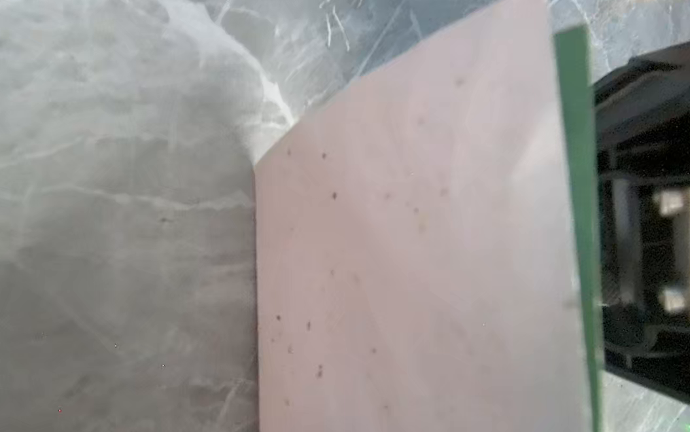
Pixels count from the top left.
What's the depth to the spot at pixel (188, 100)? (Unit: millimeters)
Approximately 117 millimeters.
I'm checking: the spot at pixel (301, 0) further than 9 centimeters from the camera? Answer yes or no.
Yes.
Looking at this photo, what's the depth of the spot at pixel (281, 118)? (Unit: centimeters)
13.2 centimeters or so.
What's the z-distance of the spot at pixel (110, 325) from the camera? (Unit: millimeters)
The depth is 99 millimeters.
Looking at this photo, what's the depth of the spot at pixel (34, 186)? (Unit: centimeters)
Around 9.5 centimeters.
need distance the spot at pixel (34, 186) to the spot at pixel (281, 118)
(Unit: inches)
About 2.5 inches.
